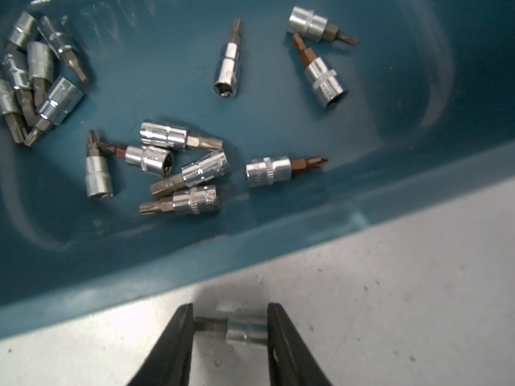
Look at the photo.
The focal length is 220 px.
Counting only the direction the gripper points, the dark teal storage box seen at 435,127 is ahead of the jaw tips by 0.039 m.
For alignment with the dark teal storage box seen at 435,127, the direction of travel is right.
